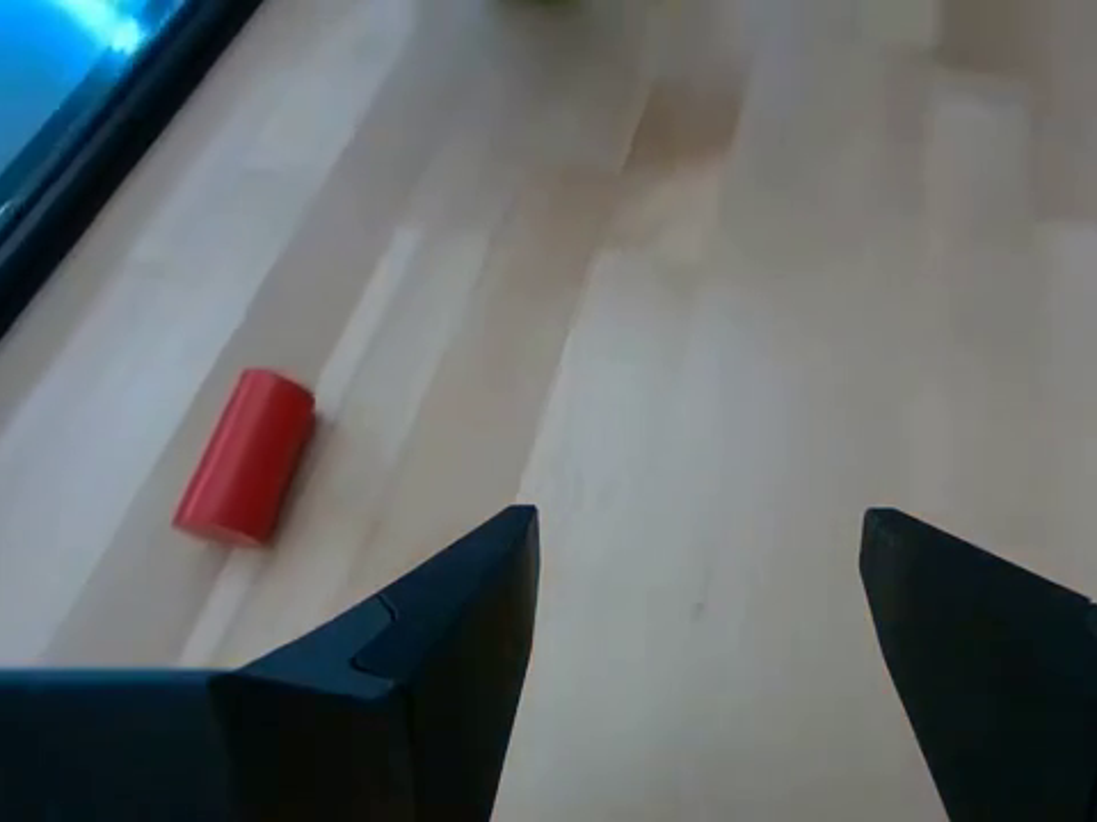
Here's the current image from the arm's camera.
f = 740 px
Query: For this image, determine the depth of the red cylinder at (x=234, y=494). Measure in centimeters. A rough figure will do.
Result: 25
